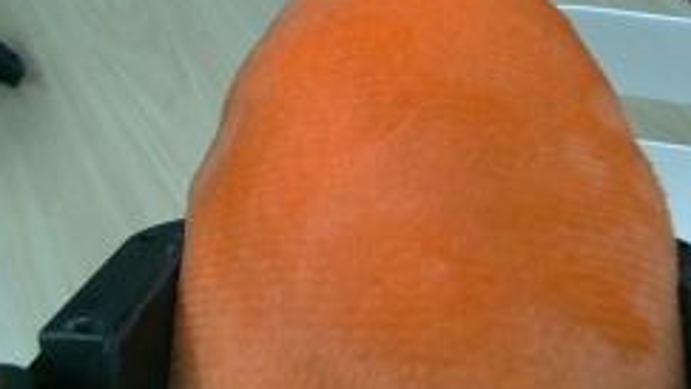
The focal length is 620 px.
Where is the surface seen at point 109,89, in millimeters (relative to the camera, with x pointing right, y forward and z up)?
(-146, 384, 65)

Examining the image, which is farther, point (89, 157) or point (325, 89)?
point (89, 157)

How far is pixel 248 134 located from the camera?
0.081m

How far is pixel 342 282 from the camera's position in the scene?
0.225 feet

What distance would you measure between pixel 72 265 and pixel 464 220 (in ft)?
0.961

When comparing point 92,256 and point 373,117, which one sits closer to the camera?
point 373,117

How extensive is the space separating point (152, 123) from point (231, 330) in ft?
1.044

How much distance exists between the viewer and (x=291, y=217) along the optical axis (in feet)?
0.240

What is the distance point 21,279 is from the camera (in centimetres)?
31.1

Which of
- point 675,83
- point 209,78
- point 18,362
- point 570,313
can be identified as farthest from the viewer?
point 209,78

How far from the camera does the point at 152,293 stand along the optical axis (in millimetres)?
76

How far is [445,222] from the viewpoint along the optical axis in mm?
70

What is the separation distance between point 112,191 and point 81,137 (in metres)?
0.046

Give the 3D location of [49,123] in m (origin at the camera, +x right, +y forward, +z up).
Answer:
(-0.177, 0.368, 0.042)

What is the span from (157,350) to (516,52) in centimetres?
6.0

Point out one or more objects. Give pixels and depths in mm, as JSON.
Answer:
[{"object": "orange plush toy", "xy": [427, 242], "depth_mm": 69}]

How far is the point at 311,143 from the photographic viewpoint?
0.075 meters

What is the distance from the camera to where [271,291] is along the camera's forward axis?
0.072 metres
